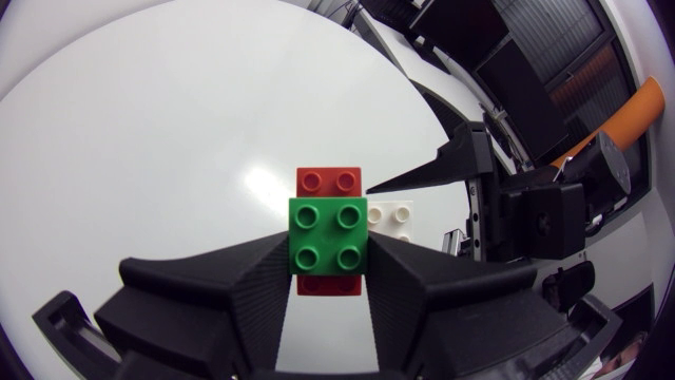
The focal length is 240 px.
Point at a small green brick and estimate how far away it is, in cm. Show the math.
Position in the image: (327, 220)
Endpoints: (289, 236), (366, 236)
Size in pixels = 366 − 289 = 77 px
True size ≈ 3.2 cm
Distance from the camera = focal length × true size ÷ size in pixels = 240 × 3.2 ÷ 77 = 10.0 cm
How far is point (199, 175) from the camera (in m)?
0.276
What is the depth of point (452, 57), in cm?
109.3
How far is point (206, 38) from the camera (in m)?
0.395
